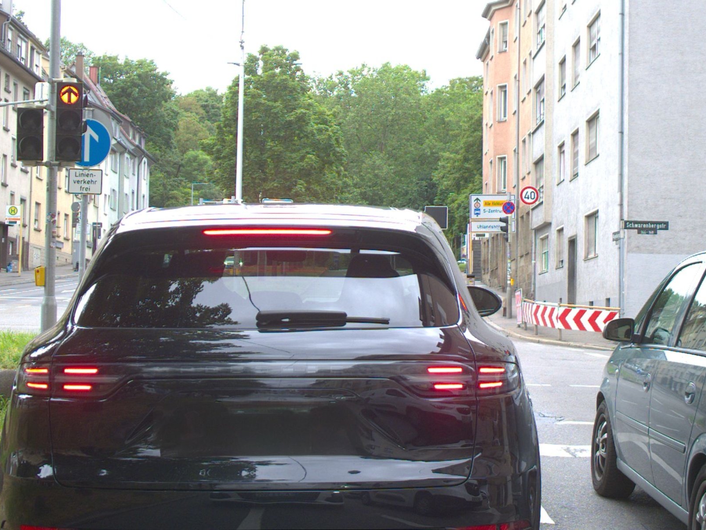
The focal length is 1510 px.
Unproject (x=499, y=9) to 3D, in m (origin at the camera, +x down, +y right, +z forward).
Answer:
(-11.09, 6.41, 66.05)

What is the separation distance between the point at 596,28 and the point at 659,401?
122 ft

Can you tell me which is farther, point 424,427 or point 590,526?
point 590,526

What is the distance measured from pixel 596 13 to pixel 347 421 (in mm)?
40359

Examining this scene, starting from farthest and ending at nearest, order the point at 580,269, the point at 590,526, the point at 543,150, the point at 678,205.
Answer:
the point at 543,150
the point at 580,269
the point at 678,205
the point at 590,526

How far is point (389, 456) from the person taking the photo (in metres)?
4.85

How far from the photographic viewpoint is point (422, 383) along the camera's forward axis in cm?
494

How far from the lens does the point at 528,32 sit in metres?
62.8

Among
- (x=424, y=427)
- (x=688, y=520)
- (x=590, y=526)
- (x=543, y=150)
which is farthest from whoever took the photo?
(x=543, y=150)

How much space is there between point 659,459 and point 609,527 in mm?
866

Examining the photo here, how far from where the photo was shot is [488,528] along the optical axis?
196 inches

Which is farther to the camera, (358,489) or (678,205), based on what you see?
(678,205)

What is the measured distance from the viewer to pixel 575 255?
1921 inches

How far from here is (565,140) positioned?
165 feet

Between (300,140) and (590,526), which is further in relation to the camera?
(300,140)

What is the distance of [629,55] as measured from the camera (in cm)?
3824

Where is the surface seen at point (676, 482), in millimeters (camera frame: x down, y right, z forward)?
(1054, 1580, 7401)

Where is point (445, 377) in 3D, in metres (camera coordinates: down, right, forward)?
(0.36, 0.30, 4.90)

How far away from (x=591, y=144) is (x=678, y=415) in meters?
37.3

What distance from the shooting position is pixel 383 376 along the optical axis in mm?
4929

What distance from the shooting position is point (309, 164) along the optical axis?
6107 cm

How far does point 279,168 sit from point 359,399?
5724 cm

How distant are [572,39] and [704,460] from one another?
43245 millimetres
